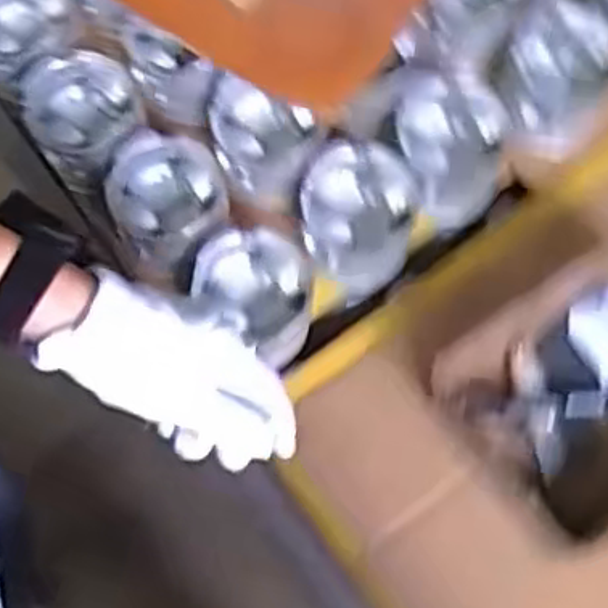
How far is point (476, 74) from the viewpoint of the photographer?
843 mm

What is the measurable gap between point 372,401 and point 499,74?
0.283 meters

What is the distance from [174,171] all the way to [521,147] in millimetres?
292

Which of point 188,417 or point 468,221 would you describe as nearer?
point 188,417

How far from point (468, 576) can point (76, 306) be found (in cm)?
55.1

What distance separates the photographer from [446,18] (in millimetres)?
853

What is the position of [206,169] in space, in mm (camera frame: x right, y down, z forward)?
(-77, -106, 813)

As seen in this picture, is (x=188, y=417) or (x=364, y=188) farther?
(x=364, y=188)

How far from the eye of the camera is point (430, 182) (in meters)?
0.825

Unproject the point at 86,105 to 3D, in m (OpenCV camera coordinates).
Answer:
(-0.185, -0.169, 0.870)

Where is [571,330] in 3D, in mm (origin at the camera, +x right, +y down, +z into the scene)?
(206, 20, 797)

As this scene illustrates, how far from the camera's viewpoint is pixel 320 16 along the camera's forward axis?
0.849 m

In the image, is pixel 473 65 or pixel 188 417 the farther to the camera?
pixel 473 65

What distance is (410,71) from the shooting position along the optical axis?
0.814 m

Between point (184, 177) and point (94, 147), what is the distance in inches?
2.96

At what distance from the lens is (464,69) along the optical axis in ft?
2.766

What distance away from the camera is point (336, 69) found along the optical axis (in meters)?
0.859

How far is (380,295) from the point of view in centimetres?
83.5

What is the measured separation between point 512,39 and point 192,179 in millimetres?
276

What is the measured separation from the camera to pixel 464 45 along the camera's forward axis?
0.832 metres

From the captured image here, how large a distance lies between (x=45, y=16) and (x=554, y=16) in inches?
16.64
